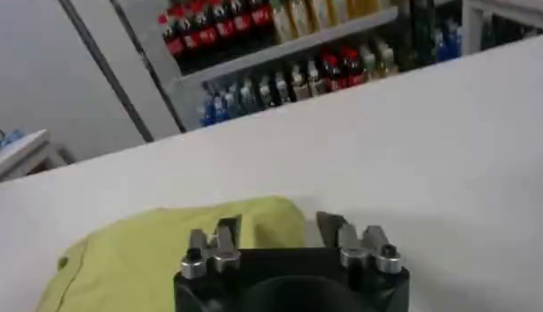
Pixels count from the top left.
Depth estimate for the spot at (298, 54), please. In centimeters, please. Close to 135.4 cm.
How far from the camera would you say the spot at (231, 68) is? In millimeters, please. Roughly 1173 mm from the viewpoint.
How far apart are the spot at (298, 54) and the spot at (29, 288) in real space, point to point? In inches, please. My estimate is 49.5 in.
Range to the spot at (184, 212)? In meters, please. I'd say 0.328 m.
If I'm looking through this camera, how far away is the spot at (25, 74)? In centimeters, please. The spot at (25, 74) sits about 189.3 cm away.
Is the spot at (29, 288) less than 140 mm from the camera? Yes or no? no
